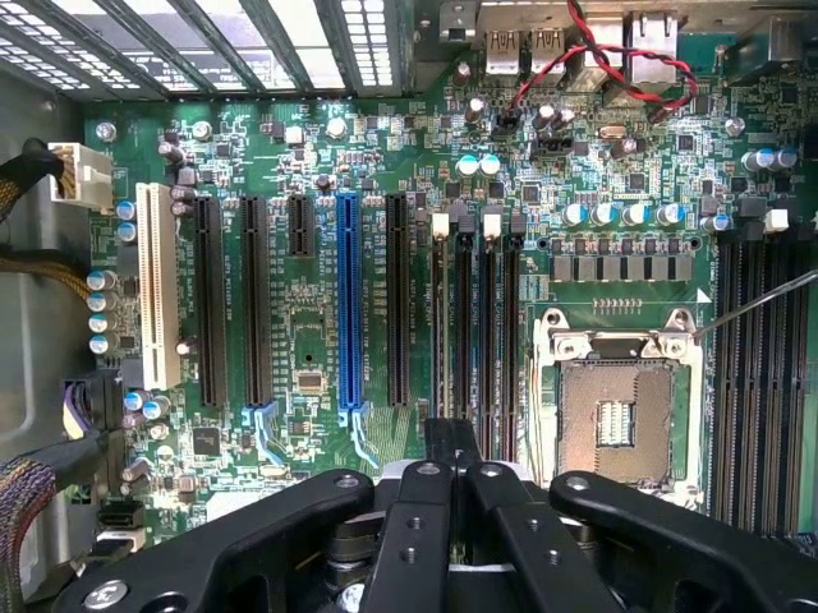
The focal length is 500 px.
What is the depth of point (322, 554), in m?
0.104
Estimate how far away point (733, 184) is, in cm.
21.5
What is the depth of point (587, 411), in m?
0.221
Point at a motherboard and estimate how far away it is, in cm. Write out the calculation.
Location: (330, 275)
Edge pixels: (92, 297), (773, 280)
Size in pixels = √((773 − 92)² + (297 − 280)²) = 681 px
Actual size ≈ 29.2 cm
Distance = focal length × actual size / size in pixels = 500 × 29.2 / 681 = 21.4 cm
